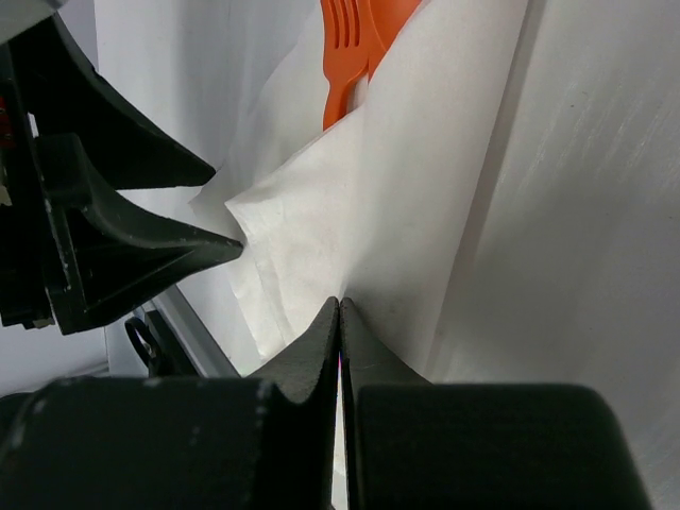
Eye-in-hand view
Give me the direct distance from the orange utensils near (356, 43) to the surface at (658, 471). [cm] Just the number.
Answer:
14.0
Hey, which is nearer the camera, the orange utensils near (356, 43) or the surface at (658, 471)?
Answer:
surface at (658, 471)
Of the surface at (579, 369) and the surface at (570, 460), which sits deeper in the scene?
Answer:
surface at (579, 369)
